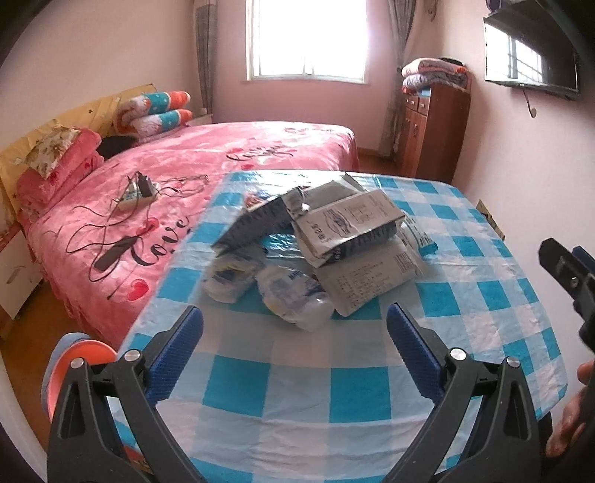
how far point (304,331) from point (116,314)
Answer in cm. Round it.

38 centimeters

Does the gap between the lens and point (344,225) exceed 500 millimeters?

no

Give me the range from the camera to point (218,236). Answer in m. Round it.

0.35 meters

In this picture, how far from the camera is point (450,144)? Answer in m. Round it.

1.21 meters

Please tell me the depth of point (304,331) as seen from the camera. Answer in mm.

224 millimeters

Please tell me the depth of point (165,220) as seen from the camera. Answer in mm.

575 millimeters

